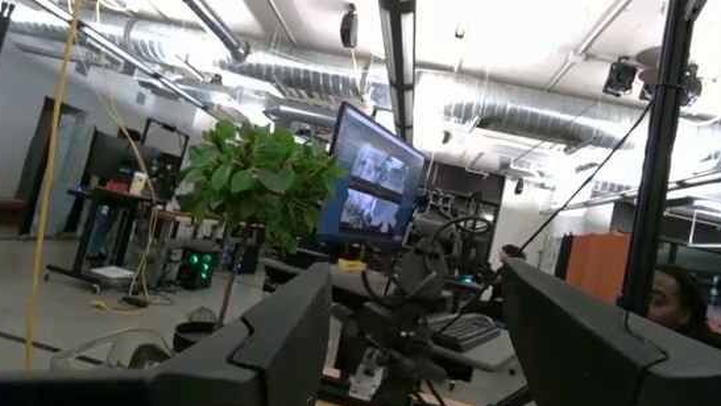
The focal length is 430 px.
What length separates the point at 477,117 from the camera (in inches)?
165.97

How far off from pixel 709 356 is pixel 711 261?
6539 mm

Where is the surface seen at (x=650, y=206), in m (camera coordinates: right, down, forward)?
(0.521, 0.006, 0.744)

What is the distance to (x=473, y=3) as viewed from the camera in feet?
10.741

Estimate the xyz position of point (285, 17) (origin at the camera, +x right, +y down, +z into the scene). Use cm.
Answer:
(-72.4, -178.9, 411.0)

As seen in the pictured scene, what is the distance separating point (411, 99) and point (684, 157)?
2488mm

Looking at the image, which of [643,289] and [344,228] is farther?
[344,228]

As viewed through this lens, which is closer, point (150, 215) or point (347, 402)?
point (347, 402)

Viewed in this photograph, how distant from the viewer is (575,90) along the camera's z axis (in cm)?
406.8

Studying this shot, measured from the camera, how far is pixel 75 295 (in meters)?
3.655

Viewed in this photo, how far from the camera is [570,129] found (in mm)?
4104

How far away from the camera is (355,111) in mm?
1293

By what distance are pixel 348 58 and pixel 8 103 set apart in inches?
165.45

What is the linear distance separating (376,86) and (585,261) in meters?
2.978

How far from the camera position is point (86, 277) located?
12.601 ft

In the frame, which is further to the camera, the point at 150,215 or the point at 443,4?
the point at 150,215

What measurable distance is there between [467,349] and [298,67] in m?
3.958

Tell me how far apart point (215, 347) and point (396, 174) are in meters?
1.585

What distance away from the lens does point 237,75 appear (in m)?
4.990

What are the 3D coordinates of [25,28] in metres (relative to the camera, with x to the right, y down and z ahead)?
(-3.735, -1.951, 4.809)

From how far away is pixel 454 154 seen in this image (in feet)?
17.247

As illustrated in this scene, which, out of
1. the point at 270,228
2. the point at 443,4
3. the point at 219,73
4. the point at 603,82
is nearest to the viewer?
the point at 270,228

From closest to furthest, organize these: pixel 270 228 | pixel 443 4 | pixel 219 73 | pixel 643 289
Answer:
pixel 270 228 < pixel 643 289 < pixel 443 4 < pixel 219 73
